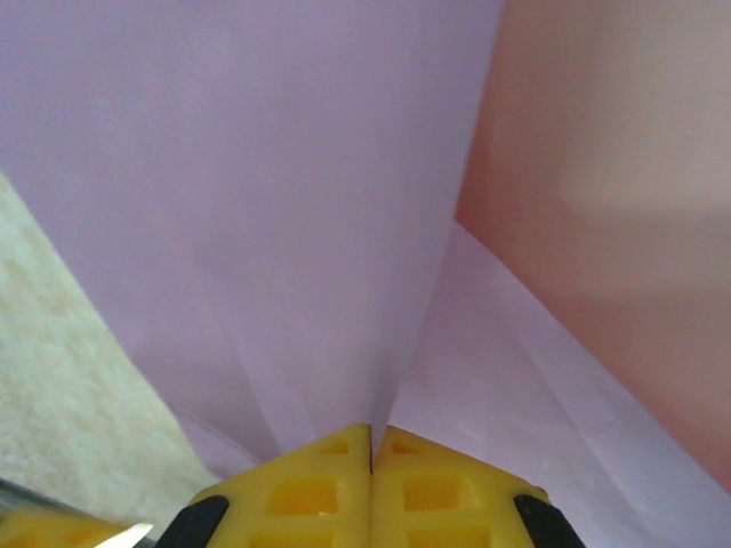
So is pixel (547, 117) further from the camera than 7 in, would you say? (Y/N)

N

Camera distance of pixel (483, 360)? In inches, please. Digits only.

5.1

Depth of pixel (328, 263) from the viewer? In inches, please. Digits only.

5.8

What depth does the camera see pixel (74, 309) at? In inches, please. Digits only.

9.8

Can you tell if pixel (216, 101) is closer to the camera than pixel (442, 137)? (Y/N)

N

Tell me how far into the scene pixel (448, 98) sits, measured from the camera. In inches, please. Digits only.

4.3

